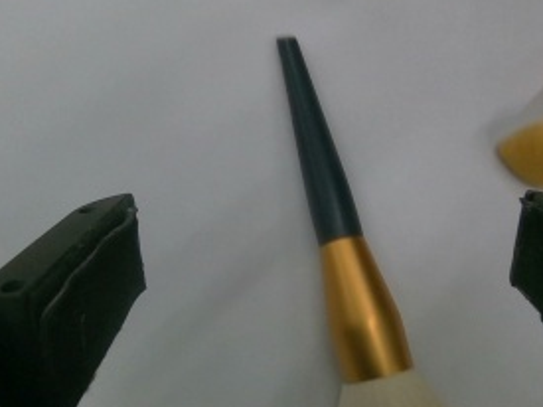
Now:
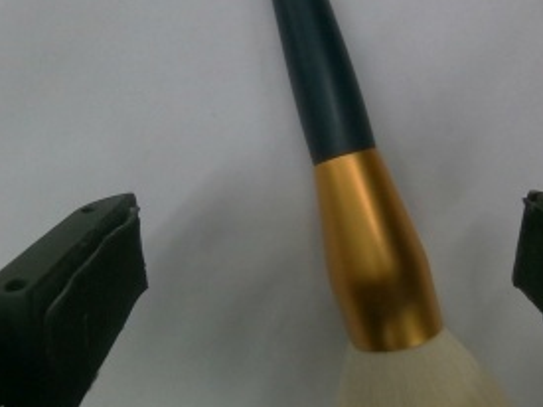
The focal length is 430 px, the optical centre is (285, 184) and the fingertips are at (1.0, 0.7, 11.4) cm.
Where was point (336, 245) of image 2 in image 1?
[335, 302]
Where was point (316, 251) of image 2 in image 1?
[316, 318]
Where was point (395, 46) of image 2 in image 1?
[376, 173]
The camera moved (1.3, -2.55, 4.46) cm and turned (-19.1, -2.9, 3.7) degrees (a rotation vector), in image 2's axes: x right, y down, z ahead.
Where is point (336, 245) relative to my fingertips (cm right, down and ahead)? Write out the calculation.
Same point in image 1: (335, 302)
Lens distortion: small
Without the rotation = (335, 302) rotated by (19.1, 2.9, -3.7) degrees = (358, 152)
Disparity in y = 152 - 245 = -93 px
Pixels from centre = 152 - 184 = -32 px
Depth = (focal length × move down - pixels from centre × move ahead) / disparity = (430 × (-2.55) - (-32) × 4.46) / (-93) = (-1096.5 - (-142.72)) / (-93) = -953.78 / (-93) = 10.3 cm
Right of the camera = (x - centre x) × depth / focal length = (336 - 285) × 10.3 / 430 = 1.2 cm
Down from the camera = (y - centre y) × depth / focal length = (245 - 184) × 10.3 / 430 = 1.5 cm
From the fingertips = (right, down, depth) - fingertips = (1.2, 1.5, 10.3) - (1.0, 0.7, 11.4) = (0.2, 0.8, -1.1) cm
Between the fingers? yes
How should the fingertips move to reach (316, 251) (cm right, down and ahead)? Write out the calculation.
Same point in image 1: (316, 318)
Lens distortion: small
Without the rotation = (316, 318) rotated by (19.1, 2.9, -3.7) degrees = (340, 168)
Disparity in y = 168 - 251 = -83 px
Pixels from centre = 168 - 184 = -16 px
Depth = (focal length × move down - pixels from centre × move ahead) / disparity = (430 × (-2.55) - (-16) × 4.46) / (-83) = (-1096.5 - (-71.36)) / (-83) = -1025.14 / (-83) = 12.4 cm
Right of the camera = (x - centre x) × depth / focal length = (316 - 285) × 12.4 / 430 = 0.9 cm
Down from the camera = (y - centre y) × depth / focal length = (251 - 184) × 12.4 / 430 = 1.9 cm
From the fingertips = (right, down, depth) - fingertips = (0.9, 1.9, 12.4) - (1.0, 0.7, 11.4) = (-0.1, 1.2, 1.0) cm
Between the fingers? maybe
